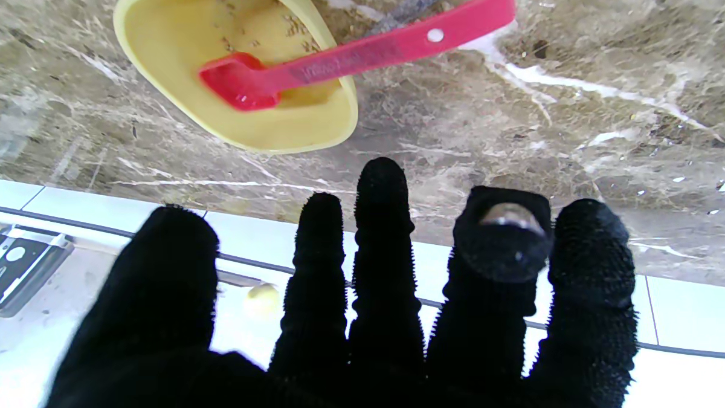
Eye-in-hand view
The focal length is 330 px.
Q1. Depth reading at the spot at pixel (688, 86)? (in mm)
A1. Around 158 millimeters

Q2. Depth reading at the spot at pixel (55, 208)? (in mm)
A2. Around 489 millimeters

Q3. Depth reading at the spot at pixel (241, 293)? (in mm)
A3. Around 457 millimeters

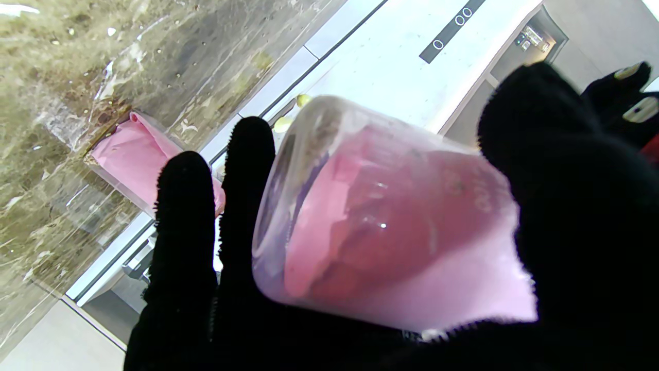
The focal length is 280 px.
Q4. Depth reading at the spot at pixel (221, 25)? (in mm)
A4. Around 239 millimeters

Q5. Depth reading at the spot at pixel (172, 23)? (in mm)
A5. Around 187 millimeters

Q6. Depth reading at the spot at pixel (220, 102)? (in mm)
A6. Around 383 millimeters

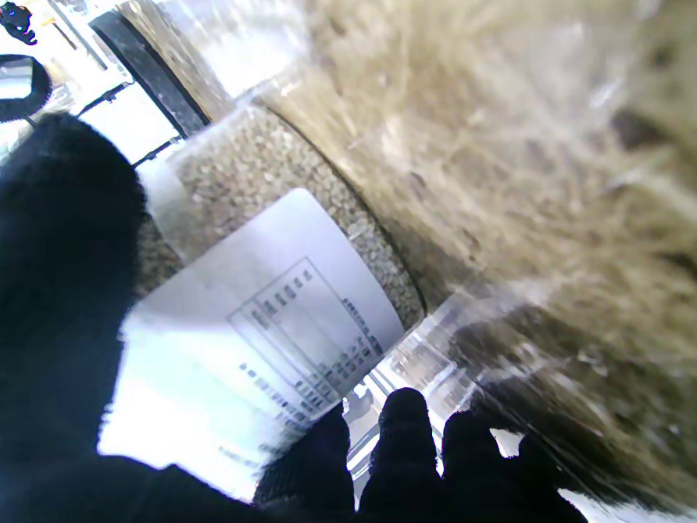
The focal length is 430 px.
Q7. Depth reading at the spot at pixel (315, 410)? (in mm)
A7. Around 92 millimeters

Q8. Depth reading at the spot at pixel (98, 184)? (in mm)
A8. Around 66 millimeters

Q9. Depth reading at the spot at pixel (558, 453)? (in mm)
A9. Around 99 millimeters

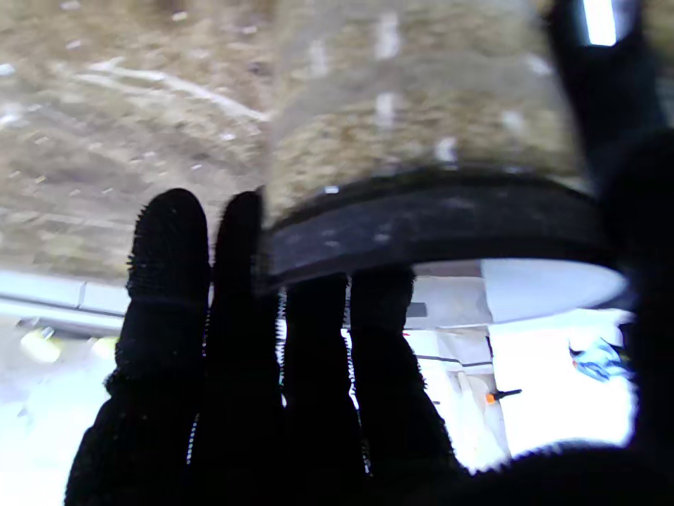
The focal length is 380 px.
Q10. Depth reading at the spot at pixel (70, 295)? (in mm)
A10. Around 503 millimeters

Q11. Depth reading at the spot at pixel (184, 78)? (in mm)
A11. Around 144 millimeters

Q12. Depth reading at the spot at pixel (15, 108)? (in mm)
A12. Around 158 millimeters

